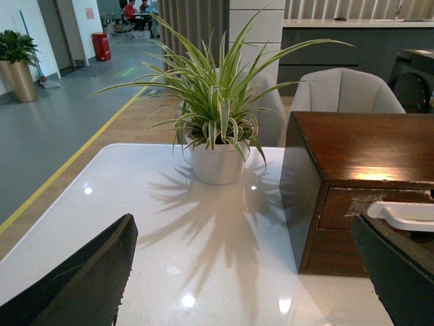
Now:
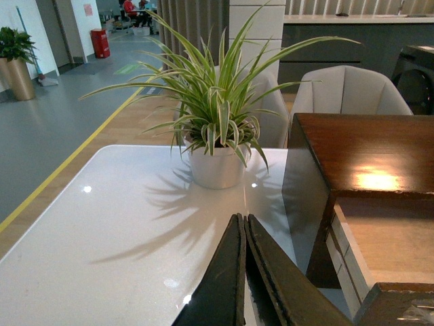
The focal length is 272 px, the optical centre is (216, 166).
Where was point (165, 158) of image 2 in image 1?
[167, 156]
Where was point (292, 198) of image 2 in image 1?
[289, 193]
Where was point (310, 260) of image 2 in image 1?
[305, 247]
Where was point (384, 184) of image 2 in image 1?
[372, 174]
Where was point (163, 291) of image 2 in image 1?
[166, 278]
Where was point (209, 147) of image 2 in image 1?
[210, 143]
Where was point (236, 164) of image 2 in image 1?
[236, 161]
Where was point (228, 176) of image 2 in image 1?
[228, 172]
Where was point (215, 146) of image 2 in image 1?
[216, 142]
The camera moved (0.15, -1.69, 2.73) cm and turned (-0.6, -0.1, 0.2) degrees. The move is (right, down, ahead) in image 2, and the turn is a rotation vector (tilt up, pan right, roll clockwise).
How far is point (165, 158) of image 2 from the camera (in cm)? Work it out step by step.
Same point in image 1: (167, 156)
Lens distortion: small
With the camera's turn undone = (167, 156) rotated by (0.6, 0.1, -0.2) degrees = (167, 153)
Shift in y = 153 - 158 = -5 px, too small to triangulate
Estimated depth ≈ 82.8 cm
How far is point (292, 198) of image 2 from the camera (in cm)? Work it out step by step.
Same point in image 1: (289, 193)
Lens distortion: small
With the camera's turn undone = (289, 193) rotated by (0.6, 0.1, -0.2) degrees = (290, 190)
Shift in y = 190 - 198 = -8 px, too small to triangulate
Estimated depth ≈ 55.9 cm
